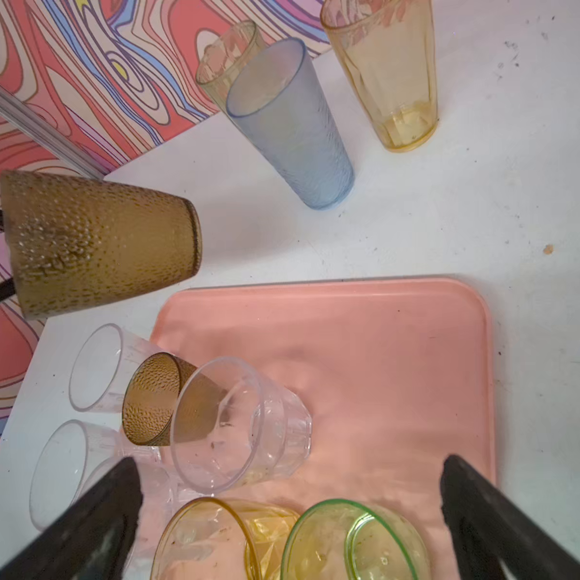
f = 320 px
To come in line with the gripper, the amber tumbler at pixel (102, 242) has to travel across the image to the right.
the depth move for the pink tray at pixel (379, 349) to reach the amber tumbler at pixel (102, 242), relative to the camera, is closer
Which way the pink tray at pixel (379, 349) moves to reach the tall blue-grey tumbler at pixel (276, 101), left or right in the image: left.
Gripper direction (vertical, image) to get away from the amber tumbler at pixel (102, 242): down.
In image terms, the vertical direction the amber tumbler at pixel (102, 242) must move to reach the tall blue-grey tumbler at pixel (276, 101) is up.
